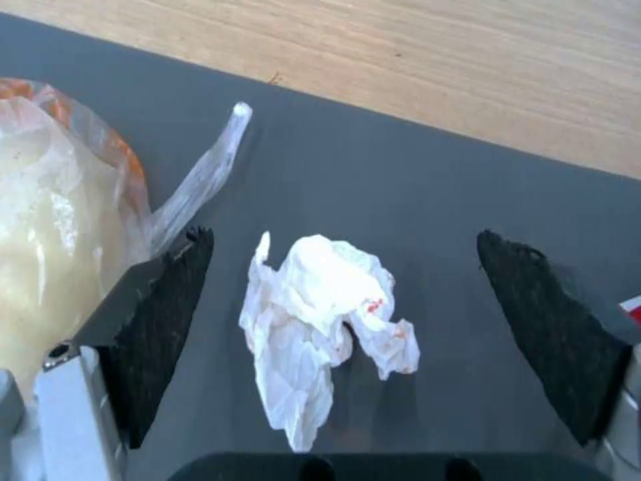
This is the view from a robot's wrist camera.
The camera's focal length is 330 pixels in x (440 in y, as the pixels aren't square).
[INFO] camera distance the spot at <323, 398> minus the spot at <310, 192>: -0.054 meters
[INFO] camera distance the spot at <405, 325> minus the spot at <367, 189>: -0.071 meters
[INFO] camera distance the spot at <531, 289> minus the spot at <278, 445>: -0.026 meters
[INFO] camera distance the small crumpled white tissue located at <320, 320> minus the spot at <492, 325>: -0.041 meters
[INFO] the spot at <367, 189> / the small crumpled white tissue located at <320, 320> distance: 0.079 meters
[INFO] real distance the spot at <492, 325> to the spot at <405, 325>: 0.075 meters
